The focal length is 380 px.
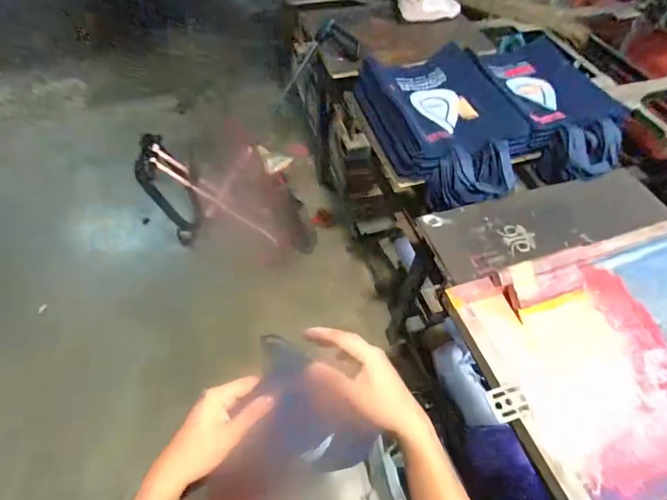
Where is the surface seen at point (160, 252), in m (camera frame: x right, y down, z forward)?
(-0.925, 0.018, 2.073)

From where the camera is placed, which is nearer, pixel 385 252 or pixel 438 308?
pixel 438 308

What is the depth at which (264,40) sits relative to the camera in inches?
75.20

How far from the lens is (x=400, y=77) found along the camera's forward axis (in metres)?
1.144

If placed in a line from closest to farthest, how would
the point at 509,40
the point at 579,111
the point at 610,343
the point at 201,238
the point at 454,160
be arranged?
the point at 610,343 < the point at 454,160 < the point at 579,111 < the point at 509,40 < the point at 201,238

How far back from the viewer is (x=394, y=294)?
177.7cm

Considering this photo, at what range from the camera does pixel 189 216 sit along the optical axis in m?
1.819

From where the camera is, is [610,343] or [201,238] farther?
[201,238]

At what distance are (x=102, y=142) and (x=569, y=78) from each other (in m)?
2.130

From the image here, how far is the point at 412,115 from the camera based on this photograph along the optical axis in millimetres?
1047

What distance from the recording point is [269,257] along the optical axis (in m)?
1.940

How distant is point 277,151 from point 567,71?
4.674 ft

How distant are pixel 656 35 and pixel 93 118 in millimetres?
2935

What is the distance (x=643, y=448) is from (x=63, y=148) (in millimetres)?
2256

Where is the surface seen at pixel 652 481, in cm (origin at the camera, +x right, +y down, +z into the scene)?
(50.7, 36.9, 58.4)

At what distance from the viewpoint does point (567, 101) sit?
4.512ft

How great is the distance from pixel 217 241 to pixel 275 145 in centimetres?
67.9

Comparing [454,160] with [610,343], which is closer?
[610,343]

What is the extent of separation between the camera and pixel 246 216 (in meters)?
1.919

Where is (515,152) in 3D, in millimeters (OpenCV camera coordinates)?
(467, -249, 997)

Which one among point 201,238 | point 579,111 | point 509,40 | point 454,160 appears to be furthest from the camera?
point 201,238

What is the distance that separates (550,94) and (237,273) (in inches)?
61.14

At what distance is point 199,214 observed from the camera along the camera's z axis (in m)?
1.838
